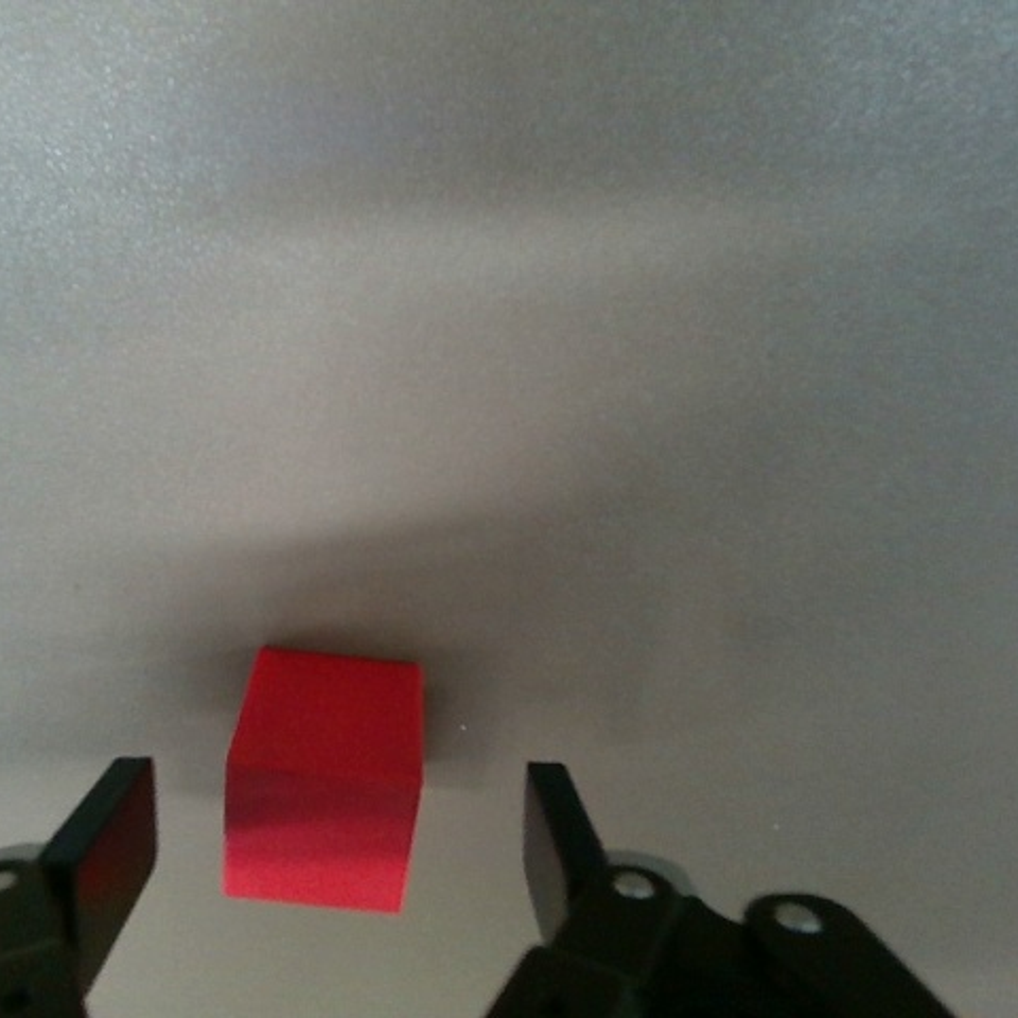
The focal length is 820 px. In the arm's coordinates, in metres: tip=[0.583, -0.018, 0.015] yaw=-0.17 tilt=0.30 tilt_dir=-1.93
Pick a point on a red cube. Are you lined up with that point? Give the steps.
Red cube: at (325, 753)
Going straight down, the gripper lands at: (338, 828)
Error right in the image ~ 0.000 m
Error up in the image ~ 0.026 m
Image right, in the arm's axes = (cos(yaw), sin(yaw)) = (cos(-0.17), sin(-0.17)) = (0.986, -0.169)
Image up, in the arm's axes = (-sin(yaw), cos(yaw)) = (0.169, 0.986)
Move = error right * image right + error up * image up = 0.000 * (0.986, -0.169) + 0.026 * (0.169, 0.986) = (0.004, 0.026) m
Goal = tip + move = (0.583, -0.018) + (0.004, 0.026) = (0.587, 0.008) m
Distance to move = sqrt(0.004**2 + 0.026**2) = 0.026 m
Lined up (within 0.02 m)? 0.026 >= 0.02, so no
